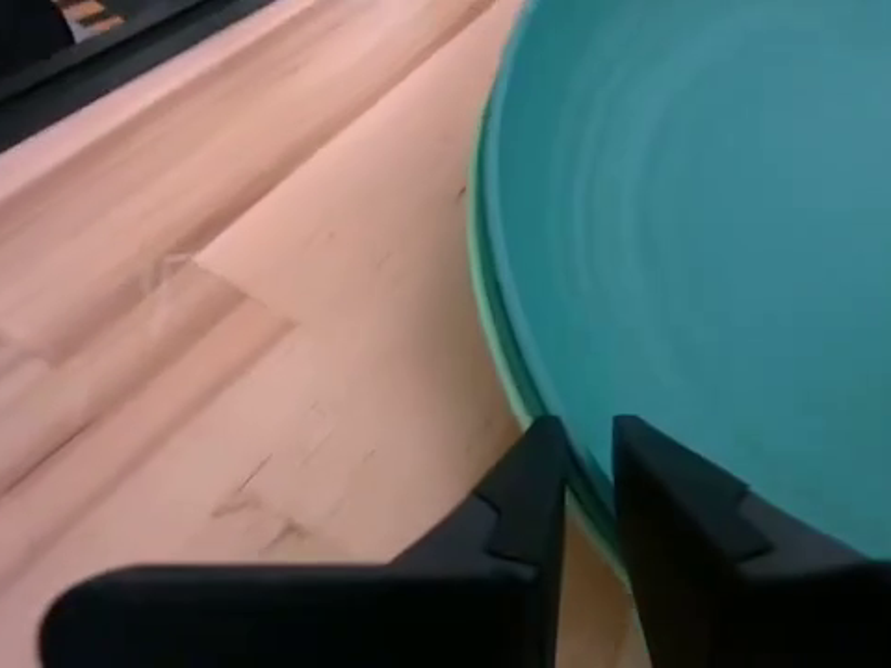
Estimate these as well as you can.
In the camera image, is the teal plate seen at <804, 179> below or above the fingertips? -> above
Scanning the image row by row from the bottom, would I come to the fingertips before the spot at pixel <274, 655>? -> no
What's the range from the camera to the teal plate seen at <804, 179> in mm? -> 170mm
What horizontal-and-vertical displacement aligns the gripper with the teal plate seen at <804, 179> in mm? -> right by 68mm and up by 38mm
